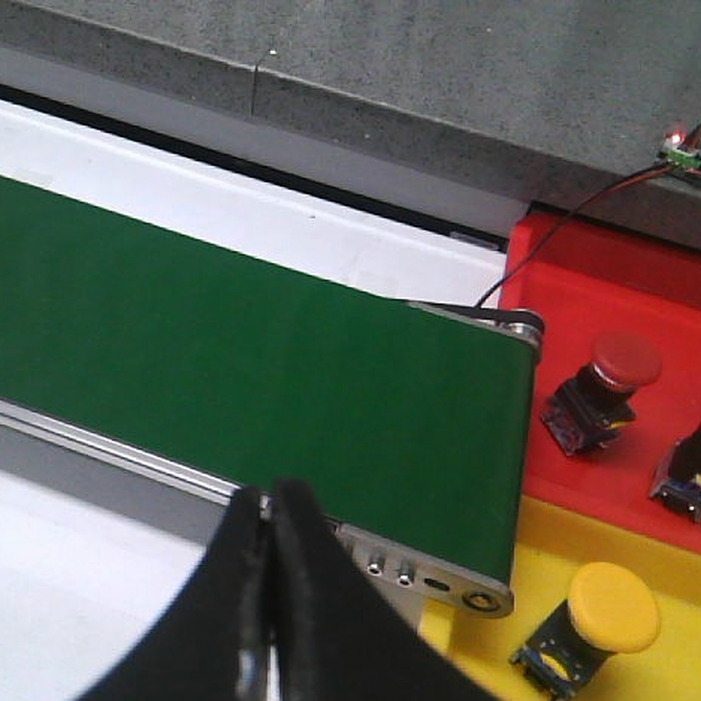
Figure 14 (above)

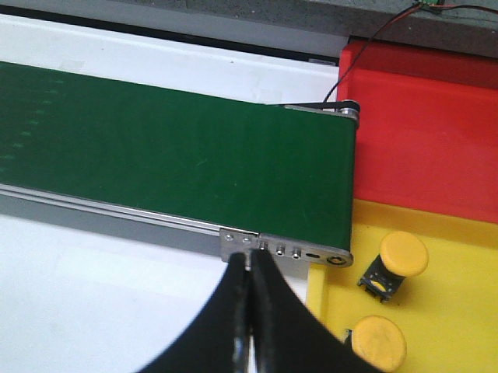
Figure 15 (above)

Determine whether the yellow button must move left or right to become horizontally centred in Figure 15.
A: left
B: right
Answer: A
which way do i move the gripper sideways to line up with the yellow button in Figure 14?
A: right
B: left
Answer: A
